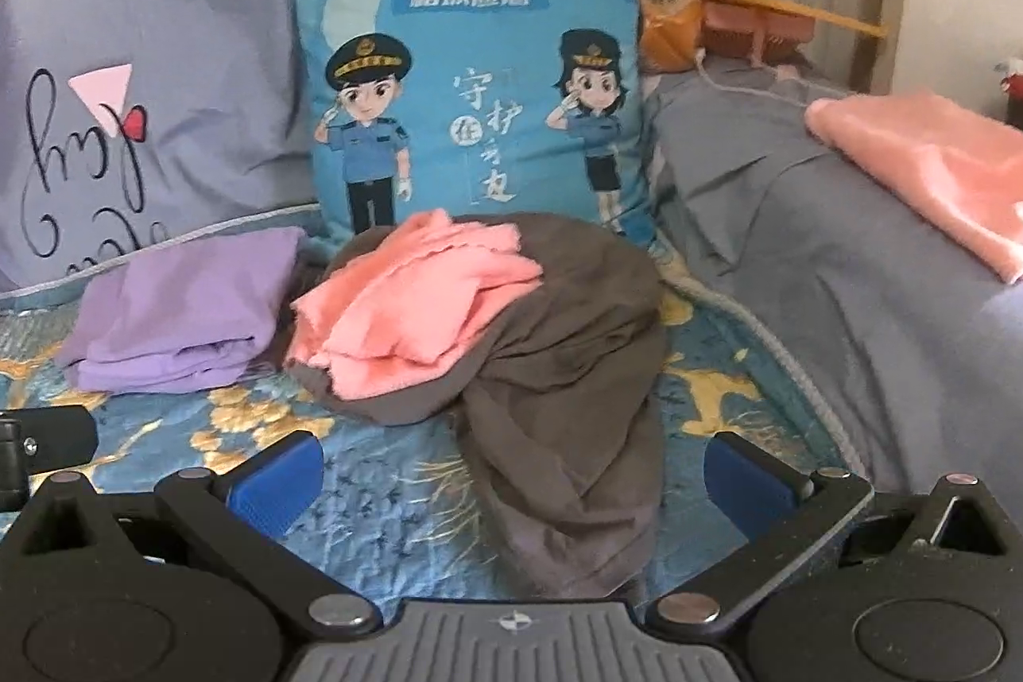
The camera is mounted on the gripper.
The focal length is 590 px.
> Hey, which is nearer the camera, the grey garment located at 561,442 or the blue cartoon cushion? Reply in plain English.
The grey garment is in front.
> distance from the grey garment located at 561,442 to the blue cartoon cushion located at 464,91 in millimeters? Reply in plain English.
390 mm or so.
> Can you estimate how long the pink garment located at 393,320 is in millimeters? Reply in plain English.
Roughly 203 mm at its longest.
